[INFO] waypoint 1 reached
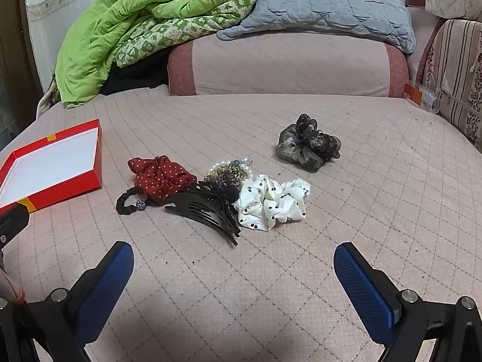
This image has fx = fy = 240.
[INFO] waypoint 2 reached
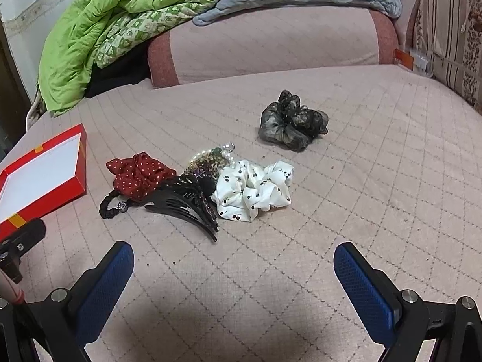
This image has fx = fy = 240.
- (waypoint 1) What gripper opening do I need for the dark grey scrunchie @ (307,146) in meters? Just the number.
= 0.084
